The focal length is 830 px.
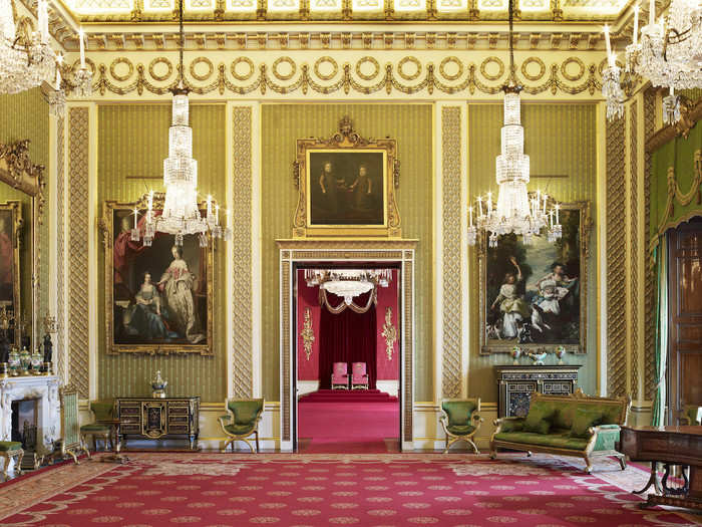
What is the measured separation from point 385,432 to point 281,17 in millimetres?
7133

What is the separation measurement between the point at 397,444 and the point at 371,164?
4293 mm

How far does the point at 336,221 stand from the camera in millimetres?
12336

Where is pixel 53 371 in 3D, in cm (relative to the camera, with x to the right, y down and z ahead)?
(-417, 152, 1165)

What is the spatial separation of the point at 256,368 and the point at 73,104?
4780mm

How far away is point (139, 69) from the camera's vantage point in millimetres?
12422

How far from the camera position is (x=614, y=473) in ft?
32.3

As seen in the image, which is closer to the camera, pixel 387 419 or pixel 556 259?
pixel 556 259

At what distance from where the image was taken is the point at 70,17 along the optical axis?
11664 mm

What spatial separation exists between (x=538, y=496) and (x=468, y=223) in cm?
496

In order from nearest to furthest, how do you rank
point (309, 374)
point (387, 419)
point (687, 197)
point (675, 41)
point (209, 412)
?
point (675, 41) → point (687, 197) → point (209, 412) → point (387, 419) → point (309, 374)

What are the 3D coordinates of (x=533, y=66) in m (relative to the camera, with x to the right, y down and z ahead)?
(2.73, -2.95, 12.49)

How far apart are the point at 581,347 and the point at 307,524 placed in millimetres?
6439

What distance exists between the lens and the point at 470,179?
1241 centimetres

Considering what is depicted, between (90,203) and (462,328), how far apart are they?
5806 millimetres

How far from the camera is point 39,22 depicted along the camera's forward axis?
5.72 m

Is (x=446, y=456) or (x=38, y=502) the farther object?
(x=446, y=456)

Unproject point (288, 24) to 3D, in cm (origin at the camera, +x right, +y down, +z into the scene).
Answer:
(-91, -346, 1205)

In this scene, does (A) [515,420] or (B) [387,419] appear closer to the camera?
(A) [515,420]

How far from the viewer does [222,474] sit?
386 inches

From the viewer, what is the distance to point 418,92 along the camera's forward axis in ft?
40.8

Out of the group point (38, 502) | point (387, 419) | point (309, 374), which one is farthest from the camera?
point (309, 374)

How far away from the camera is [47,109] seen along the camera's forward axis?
12.0 meters
